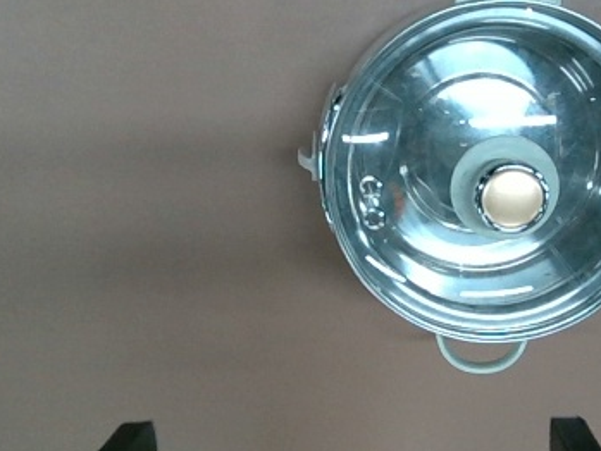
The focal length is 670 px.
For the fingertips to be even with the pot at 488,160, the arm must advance 25.9 centimeters.
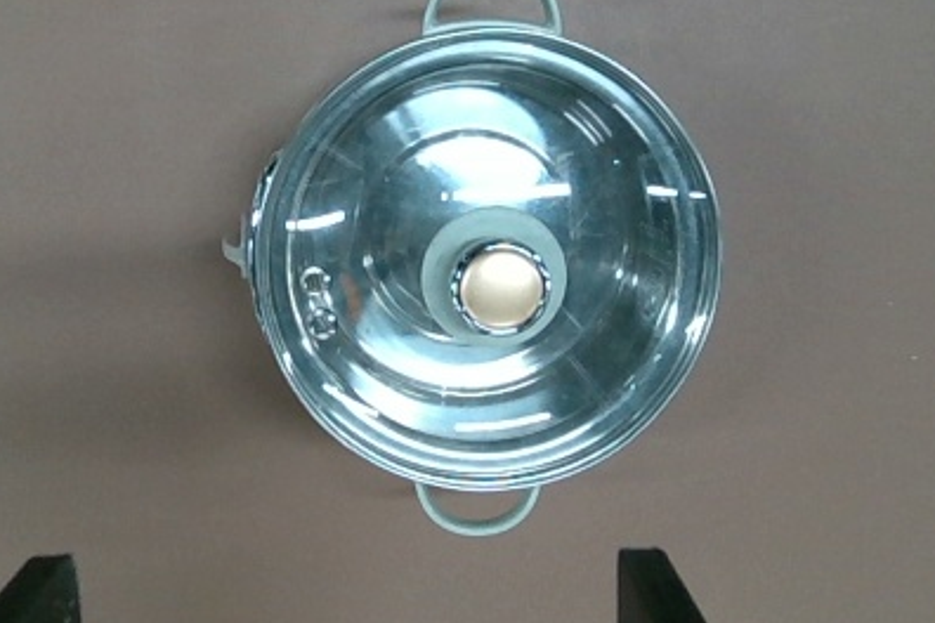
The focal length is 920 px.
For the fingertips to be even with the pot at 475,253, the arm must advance 26.4 centimeters.
